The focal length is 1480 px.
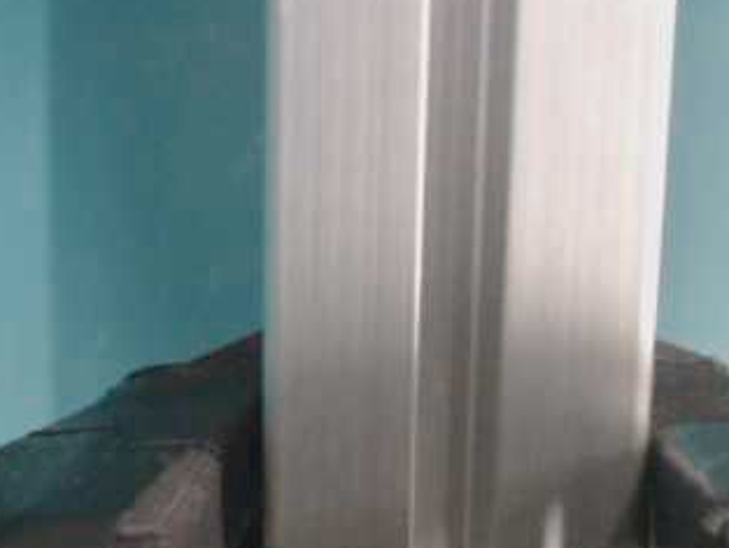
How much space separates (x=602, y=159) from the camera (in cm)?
11.1

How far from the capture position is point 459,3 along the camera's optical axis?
11.4cm

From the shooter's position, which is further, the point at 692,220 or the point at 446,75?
the point at 692,220

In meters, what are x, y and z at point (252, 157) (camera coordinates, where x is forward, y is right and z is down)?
(0.230, -0.017, -0.018)

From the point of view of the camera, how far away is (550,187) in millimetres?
111

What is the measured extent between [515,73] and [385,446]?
31mm

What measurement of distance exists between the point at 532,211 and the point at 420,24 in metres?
0.02

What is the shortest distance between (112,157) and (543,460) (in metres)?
0.13

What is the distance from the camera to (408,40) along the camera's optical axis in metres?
0.11

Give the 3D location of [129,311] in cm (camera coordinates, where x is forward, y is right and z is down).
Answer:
(23.7, -3.7, 0.6)

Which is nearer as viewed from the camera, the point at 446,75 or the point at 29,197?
the point at 446,75

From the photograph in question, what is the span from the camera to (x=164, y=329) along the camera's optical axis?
237 millimetres

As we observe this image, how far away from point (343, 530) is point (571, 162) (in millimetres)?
34

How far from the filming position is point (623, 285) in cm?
11.3

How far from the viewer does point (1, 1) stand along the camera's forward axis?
23.0 centimetres

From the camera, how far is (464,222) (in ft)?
0.39

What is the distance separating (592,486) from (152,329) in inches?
5.24

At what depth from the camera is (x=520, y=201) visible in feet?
0.37

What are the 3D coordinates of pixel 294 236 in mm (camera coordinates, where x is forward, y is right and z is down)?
(113, -5, -3)
